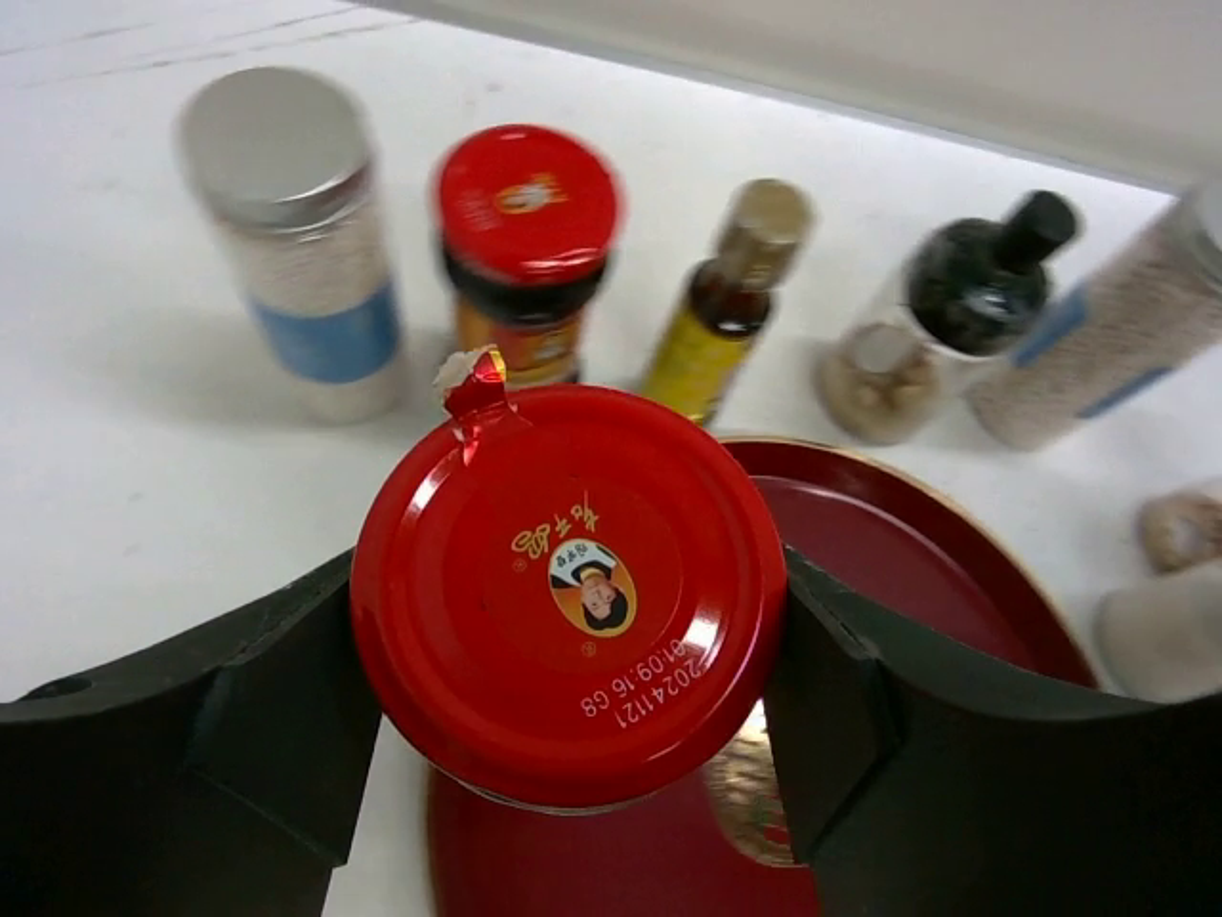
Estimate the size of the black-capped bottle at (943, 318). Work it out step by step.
Actual span ≈ 14.3 cm
Opposite edges: (838, 424), (1062, 200)
Span in pixels = √((1062 - 838)² + (424 - 200)²) = 317 px
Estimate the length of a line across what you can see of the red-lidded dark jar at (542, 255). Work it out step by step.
Actual span ≈ 5.7 cm
Opposite edges: (442, 255), (608, 255)
Span in pixels = 608 - 442 = 166 px
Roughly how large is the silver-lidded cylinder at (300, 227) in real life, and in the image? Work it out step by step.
Actual span ≈ 15.0 cm
Opposite edges: (248, 70), (364, 416)
Span in pixels = √((364 - 248)² + (416 - 70)²) = 365 px
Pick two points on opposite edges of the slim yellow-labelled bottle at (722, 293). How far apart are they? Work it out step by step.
Actual span ≈ 3.3 cm
Opposite edges: (690, 277), (769, 316)
Span in pixels = √((769 - 690)² + (316 - 277)²) = 88 px
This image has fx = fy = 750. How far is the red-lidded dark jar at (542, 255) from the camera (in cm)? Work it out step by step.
Depth = focal length × actual span / span in pixels = 750 × 5.7 / 166 = 25.8 cm
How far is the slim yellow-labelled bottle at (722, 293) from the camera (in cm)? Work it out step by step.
Depth = focal length × actual span / span in pixels = 750 × 3.3 / 88 = 28.1 cm
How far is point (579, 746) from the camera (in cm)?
10.5
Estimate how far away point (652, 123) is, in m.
0.46
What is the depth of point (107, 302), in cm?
36.1
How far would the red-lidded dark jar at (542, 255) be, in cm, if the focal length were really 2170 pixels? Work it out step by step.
Depth = focal length × actual span / span in pixels = 2170 × 5.7 / 166 = 74.5 cm
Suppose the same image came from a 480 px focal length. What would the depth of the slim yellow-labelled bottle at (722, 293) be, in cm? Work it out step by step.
Depth = focal length × actual span / span in pixels = 480 × 3.3 / 88 = 18.0 cm
